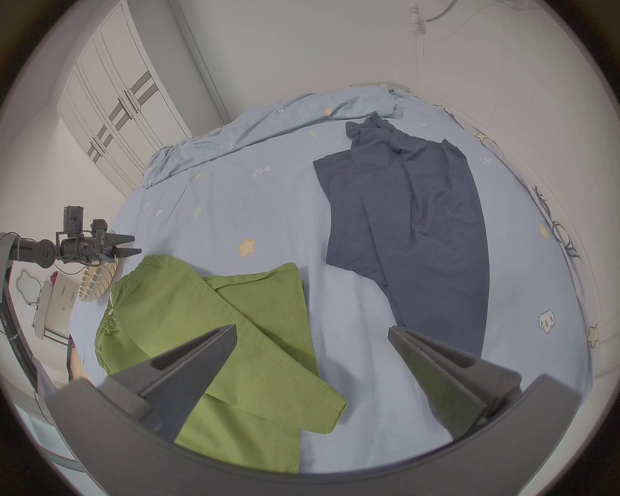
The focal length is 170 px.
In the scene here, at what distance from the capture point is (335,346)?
0.558ft

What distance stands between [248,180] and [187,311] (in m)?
0.329

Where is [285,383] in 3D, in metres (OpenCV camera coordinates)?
(-0.024, 0.134, 0.138)

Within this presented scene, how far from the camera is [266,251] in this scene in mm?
262

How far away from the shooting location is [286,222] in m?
0.287

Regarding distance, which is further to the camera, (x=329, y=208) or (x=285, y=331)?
(x=329, y=208)

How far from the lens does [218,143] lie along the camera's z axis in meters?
0.573

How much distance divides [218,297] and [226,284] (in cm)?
2.2

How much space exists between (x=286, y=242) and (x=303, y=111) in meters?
0.559

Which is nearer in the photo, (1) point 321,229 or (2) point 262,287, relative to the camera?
(2) point 262,287

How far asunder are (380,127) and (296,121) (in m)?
0.300

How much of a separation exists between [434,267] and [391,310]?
0.252ft

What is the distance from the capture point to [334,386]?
0.147 metres

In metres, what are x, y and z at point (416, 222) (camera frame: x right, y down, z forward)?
(0.162, -0.039, 0.227)

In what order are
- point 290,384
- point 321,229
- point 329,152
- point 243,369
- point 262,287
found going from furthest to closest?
point 329,152
point 321,229
point 262,287
point 243,369
point 290,384

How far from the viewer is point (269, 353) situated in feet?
0.521

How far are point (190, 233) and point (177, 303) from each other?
18.3 centimetres

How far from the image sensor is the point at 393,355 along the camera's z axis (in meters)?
0.151

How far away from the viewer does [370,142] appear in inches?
13.27

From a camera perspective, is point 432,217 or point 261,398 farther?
point 432,217

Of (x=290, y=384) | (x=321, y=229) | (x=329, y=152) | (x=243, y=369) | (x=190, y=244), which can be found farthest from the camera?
(x=329, y=152)

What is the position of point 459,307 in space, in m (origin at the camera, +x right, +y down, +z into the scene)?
(0.173, 0.068, 0.147)

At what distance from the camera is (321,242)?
0.817 ft
